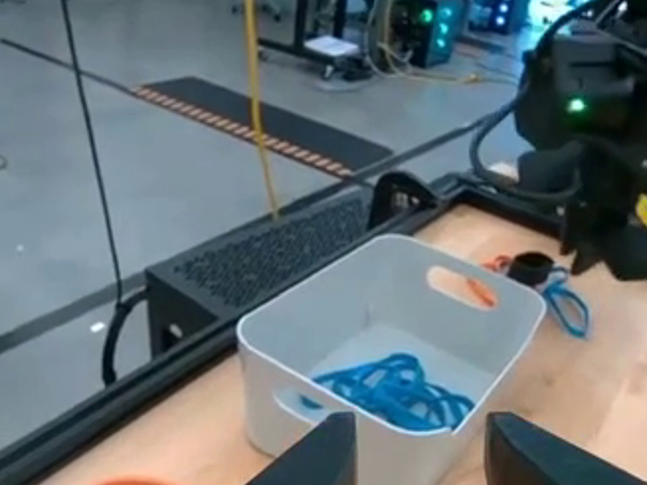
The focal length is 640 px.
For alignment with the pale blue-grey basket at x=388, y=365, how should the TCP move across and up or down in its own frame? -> 0.7 centimeters to the right, 12.6 centimeters down
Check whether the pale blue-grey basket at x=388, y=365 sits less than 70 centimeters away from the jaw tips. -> yes
